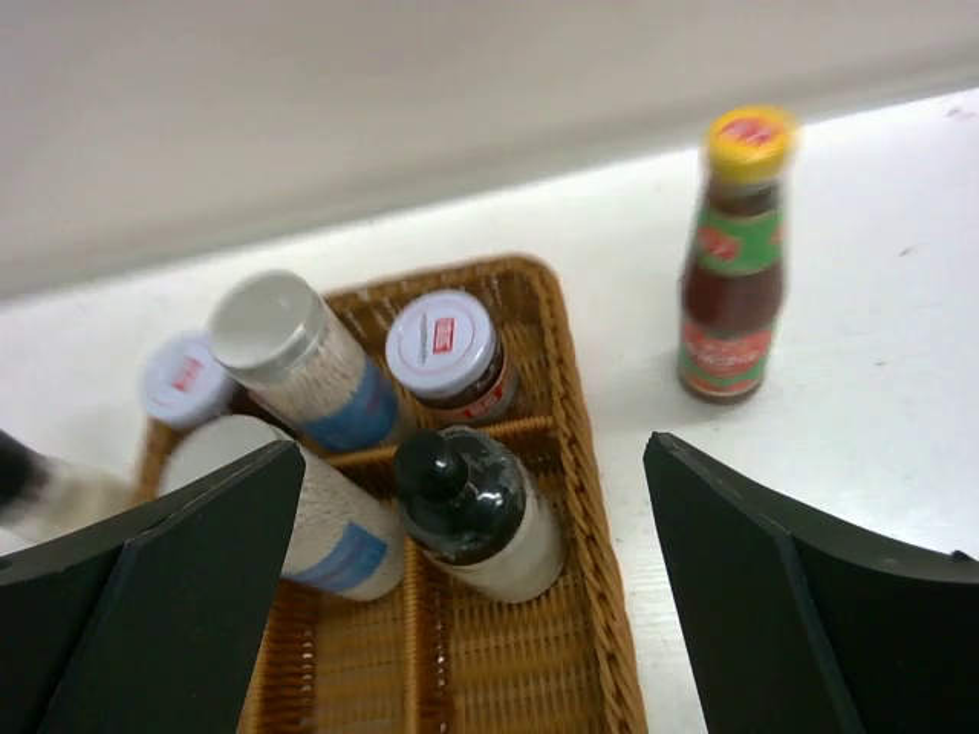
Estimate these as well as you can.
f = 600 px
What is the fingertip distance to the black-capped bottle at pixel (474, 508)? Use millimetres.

111 millimetres

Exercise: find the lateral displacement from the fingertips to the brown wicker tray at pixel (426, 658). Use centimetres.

left 2.8 centimetres

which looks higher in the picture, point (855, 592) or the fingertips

the fingertips

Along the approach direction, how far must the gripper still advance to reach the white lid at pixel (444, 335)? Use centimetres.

14.5 centimetres

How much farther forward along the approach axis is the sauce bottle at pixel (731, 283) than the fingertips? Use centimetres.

12.9 centimetres

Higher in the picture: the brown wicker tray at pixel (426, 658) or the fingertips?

the fingertips

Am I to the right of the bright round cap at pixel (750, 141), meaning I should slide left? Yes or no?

no

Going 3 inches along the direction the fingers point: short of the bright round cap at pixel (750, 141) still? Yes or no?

yes

